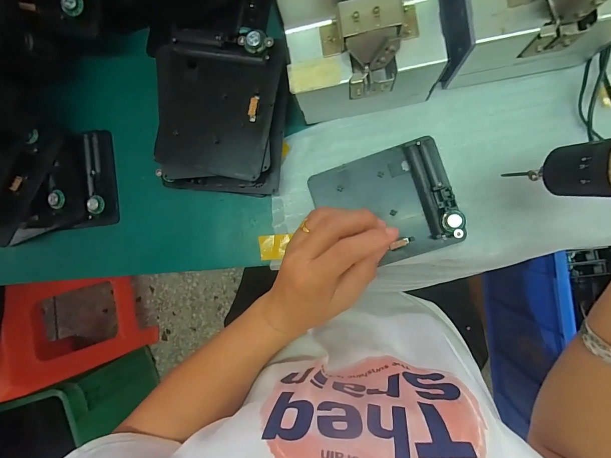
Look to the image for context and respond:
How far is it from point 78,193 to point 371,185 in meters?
0.32

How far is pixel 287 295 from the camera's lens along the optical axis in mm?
265

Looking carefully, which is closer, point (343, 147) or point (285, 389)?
point (285, 389)

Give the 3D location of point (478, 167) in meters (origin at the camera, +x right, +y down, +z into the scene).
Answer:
(0.170, -0.060, 0.304)

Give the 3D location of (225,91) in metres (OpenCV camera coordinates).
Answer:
(-0.075, -0.130, 0.292)

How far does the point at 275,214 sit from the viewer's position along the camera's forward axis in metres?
0.33

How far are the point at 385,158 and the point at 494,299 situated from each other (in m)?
0.71

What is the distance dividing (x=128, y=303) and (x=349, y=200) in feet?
3.17

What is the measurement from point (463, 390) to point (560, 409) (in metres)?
0.12

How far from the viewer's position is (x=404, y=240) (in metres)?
0.31

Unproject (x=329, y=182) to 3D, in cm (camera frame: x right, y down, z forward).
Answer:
(2.5, -4.9, 32.4)

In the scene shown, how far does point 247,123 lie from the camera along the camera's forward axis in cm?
28.9

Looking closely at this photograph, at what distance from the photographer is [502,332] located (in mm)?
811

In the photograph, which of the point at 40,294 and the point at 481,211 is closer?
the point at 481,211

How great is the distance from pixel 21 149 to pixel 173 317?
0.95 meters

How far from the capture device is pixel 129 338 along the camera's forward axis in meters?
1.01

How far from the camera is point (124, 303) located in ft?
3.25

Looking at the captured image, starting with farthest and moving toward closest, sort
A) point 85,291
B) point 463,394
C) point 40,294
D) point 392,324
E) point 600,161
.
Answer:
point 85,291 > point 40,294 > point 392,324 > point 463,394 > point 600,161

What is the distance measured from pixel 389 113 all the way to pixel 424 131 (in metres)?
0.04

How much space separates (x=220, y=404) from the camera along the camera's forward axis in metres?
0.29

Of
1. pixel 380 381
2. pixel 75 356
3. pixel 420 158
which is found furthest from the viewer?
pixel 75 356

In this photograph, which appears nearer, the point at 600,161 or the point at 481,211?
the point at 600,161

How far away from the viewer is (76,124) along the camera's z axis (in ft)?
1.18
